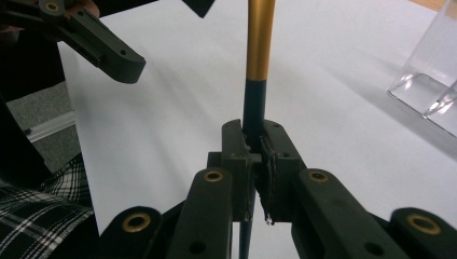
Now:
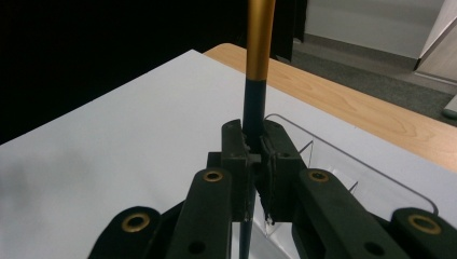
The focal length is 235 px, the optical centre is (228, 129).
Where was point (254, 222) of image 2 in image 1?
[406, 106]
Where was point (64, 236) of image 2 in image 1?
[202, 91]
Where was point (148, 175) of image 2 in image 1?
[277, 55]
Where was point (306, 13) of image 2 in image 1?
out of view
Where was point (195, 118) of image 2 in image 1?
[317, 15]
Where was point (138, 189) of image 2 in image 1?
[270, 65]
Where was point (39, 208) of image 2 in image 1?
[169, 67]
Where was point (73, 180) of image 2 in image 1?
[197, 50]
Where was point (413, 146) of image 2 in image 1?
out of view
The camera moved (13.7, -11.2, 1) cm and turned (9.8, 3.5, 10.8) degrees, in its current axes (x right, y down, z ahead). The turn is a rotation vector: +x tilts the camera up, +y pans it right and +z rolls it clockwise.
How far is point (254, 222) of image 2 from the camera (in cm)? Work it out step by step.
Same point in image 1: (406, 106)
Lens distortion: small
Corrected for the turn = (406, 106) rotated by (-9.8, -3.5, -10.8) degrees = (379, 116)
Parallax in x = 379 - 254 = 125 px
Pixels from centre = 379 - 228 = 151 px
Depth = (focal length · move right - pixels from centre · move ahead) / parallax = (235 · 13.7 - 151 · 1) / 125 = (3219.5 - 151) / 125 = 3068.5 / 125 = 24.5 cm
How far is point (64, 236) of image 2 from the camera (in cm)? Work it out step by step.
Same point in image 1: (202, 91)
Lens distortion: small
Corrected for the turn = (202, 91) rotated by (-9.8, -3.5, -10.8) degrees = (185, 138)
Parallax in x = 185 - 64 = 121 px
Pixels from centre = 185 - 228 = -43 px
Depth = (focal length · move right - pixels from centre · move ahead) / parallax = (235 · 13.7 - (-43) · 1) / 121 = (3219.5 - (-43)) / 121 = 3262.5 / 121 = 27.0 cm
